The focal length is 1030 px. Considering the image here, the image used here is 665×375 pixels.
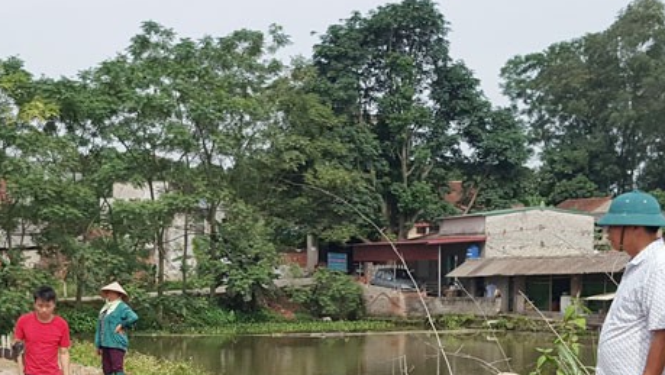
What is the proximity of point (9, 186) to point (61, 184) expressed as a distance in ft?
6.11

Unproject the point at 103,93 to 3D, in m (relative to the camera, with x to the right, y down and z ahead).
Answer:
(-9.33, -3.86, 41.47)

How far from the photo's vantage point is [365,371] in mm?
28755

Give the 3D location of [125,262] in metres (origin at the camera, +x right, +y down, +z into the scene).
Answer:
(-8.37, 3.03, 40.81)

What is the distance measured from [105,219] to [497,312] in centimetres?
1664

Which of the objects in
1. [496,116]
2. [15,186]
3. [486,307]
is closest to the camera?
[15,186]

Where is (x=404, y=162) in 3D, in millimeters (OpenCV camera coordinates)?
(3547, -1194, 52202)

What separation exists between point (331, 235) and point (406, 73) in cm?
948

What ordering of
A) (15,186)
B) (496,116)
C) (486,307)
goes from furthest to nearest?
(496,116)
(486,307)
(15,186)

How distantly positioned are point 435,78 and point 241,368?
2791cm

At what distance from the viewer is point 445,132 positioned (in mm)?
53323

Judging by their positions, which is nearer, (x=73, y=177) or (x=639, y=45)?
(x=73, y=177)

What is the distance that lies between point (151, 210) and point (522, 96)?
96.8 ft

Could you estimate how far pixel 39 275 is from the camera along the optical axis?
117 feet

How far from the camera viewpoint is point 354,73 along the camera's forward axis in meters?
52.6

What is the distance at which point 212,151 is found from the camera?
45.1m

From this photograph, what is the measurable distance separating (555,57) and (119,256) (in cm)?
3164

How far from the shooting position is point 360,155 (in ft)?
165

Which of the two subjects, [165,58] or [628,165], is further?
[628,165]

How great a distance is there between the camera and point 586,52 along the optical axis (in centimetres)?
5902

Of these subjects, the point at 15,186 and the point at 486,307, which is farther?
the point at 486,307

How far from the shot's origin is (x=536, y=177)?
5871 centimetres

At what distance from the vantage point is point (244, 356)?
1307 inches
